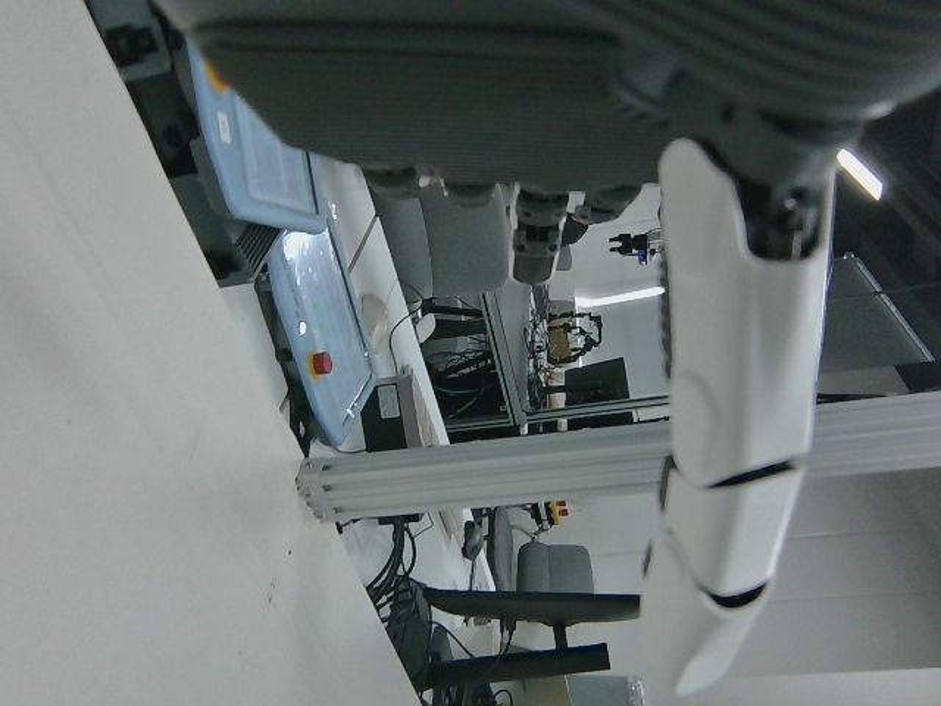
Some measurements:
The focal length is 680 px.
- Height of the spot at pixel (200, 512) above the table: 0.0cm
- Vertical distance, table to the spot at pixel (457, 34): 31.5cm
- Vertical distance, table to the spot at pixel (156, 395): 0.0cm
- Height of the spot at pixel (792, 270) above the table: 35.2cm
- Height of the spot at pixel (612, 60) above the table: 33.2cm
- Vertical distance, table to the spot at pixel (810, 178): 35.3cm
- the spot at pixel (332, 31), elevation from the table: 30.0cm
